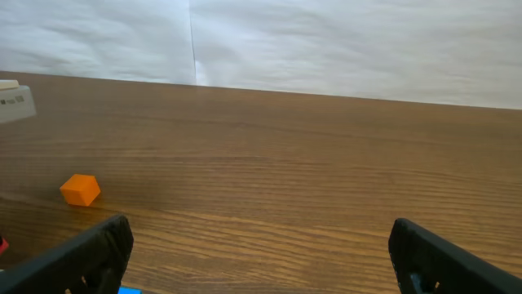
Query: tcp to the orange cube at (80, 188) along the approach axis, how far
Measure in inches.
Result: 7
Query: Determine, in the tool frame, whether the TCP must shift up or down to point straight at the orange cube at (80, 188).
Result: down
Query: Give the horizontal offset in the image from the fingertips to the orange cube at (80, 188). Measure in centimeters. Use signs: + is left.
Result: +21
